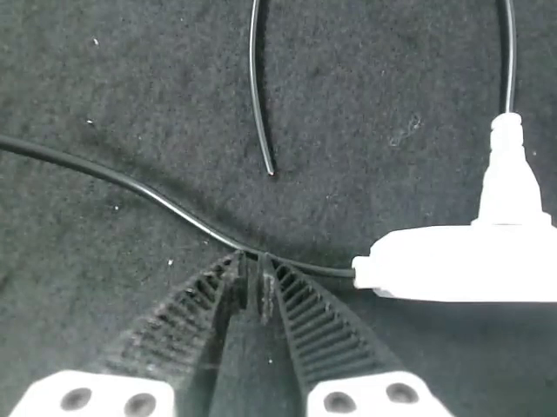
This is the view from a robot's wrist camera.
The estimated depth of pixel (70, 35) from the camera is 144 millimetres.
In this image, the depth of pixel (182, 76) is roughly 141 millimetres.
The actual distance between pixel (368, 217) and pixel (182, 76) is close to 82 millimetres.
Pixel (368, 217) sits 135 millimetres from the camera.
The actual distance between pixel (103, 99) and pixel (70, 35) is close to 27 millimetres.
